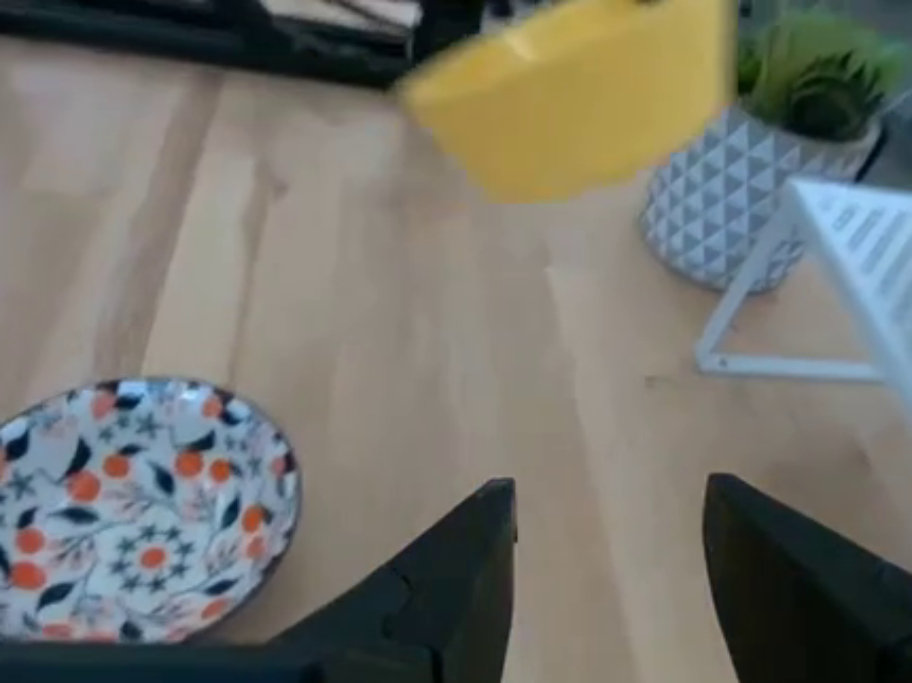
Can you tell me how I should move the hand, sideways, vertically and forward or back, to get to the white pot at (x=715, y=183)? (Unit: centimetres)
right 10.5, then up 2.2, then forward 37.6
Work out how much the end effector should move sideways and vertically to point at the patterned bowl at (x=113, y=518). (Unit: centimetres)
left 19.0, then down 9.7
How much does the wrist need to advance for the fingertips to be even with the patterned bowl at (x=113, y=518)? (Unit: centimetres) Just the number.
15.3
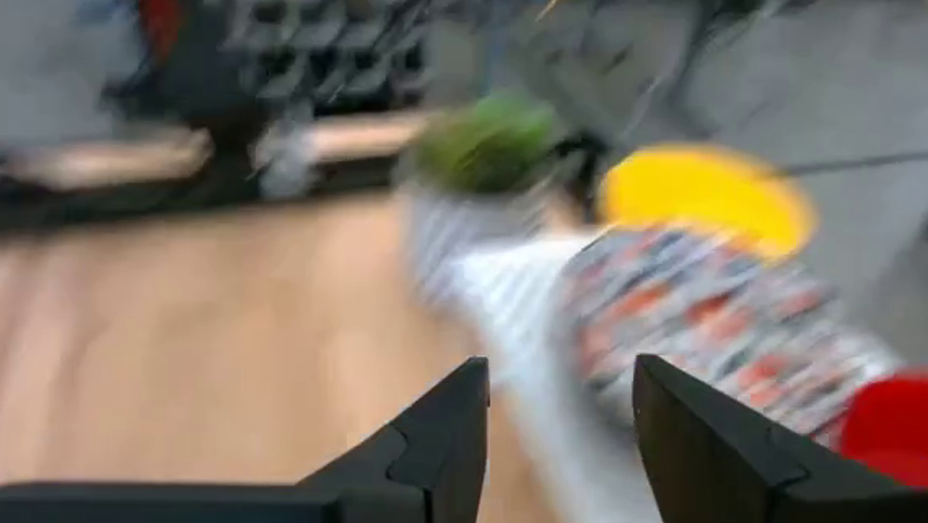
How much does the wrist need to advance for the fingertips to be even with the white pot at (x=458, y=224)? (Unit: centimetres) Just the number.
31.7
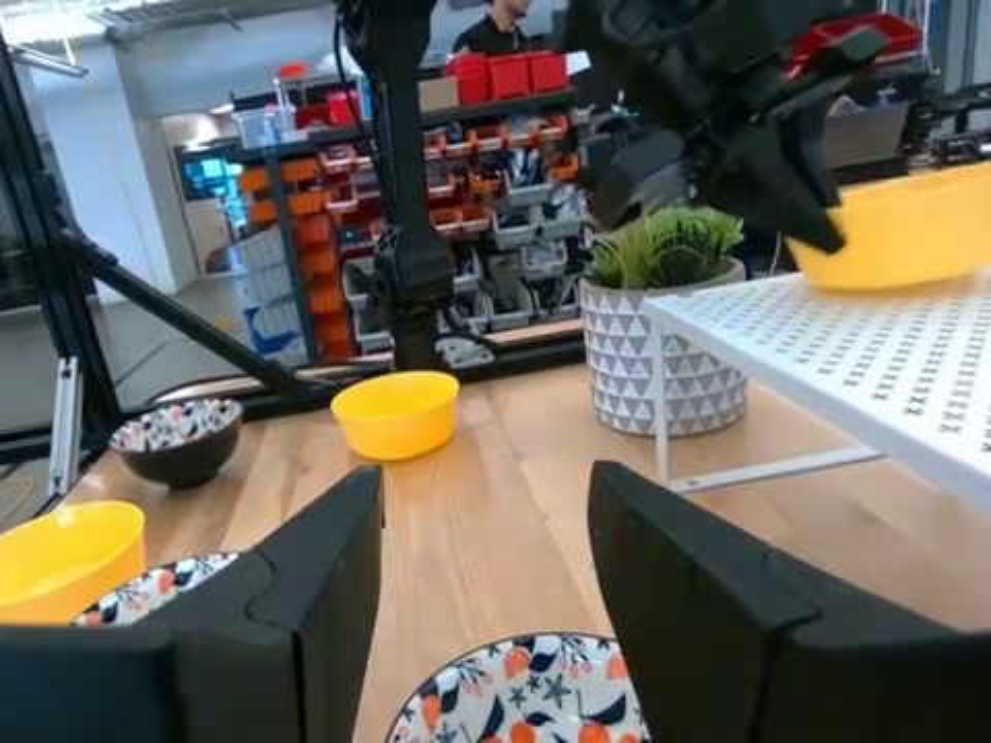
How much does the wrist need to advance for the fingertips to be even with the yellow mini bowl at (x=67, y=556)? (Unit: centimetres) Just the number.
29.4
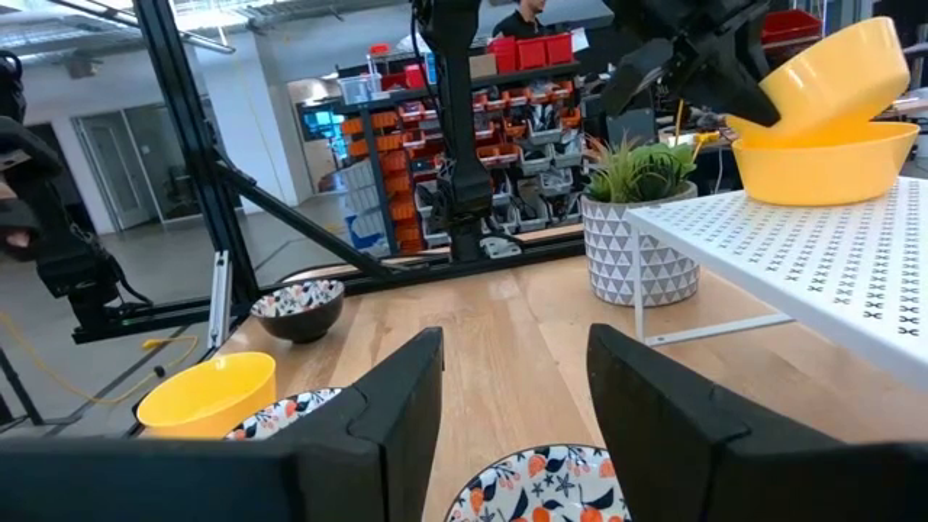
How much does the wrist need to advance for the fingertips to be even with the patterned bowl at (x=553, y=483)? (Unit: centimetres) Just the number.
11.1
